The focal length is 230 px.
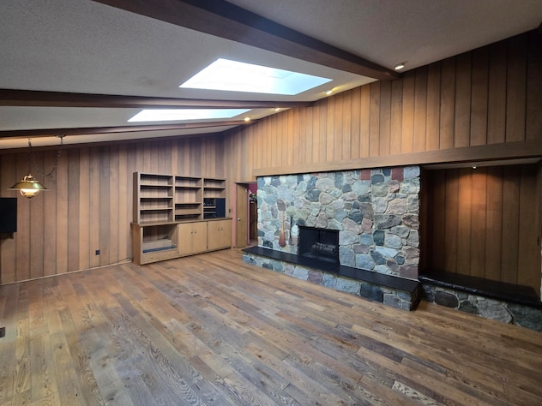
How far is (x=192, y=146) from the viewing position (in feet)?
20.4

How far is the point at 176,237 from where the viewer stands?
5417mm

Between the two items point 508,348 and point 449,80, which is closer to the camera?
point 508,348

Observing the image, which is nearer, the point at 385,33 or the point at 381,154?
the point at 385,33

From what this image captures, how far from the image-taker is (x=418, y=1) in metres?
1.68

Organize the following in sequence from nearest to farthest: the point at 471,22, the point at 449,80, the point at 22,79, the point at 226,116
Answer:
the point at 22,79 → the point at 471,22 → the point at 449,80 → the point at 226,116

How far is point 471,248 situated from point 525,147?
5.18 ft

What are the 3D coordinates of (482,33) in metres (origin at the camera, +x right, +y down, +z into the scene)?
(2.21, -1.77, 2.36)

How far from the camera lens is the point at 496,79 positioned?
2.68 m

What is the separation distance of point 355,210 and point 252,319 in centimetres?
234

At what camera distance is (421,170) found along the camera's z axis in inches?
129

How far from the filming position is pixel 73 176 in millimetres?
4482

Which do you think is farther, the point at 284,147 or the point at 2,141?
the point at 284,147

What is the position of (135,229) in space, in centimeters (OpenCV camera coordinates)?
(-296, 57, 501)

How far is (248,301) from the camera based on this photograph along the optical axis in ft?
10.5

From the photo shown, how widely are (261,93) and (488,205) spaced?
11.8 feet

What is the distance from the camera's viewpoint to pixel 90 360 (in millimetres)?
2070

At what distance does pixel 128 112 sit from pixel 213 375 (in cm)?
307

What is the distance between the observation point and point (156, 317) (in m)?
2.79

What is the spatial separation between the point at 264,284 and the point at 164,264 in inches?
96.6

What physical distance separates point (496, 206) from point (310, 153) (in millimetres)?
2876

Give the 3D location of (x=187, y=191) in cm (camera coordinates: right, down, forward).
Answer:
(-221, -30, 607)

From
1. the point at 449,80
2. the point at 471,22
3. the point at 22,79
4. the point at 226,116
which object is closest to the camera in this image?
the point at 22,79
